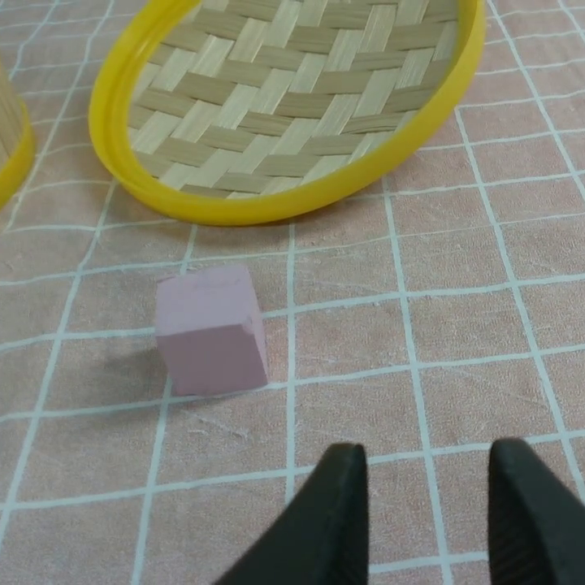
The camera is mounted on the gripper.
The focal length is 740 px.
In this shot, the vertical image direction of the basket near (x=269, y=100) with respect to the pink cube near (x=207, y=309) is up.
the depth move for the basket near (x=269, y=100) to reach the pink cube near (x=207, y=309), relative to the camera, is closer
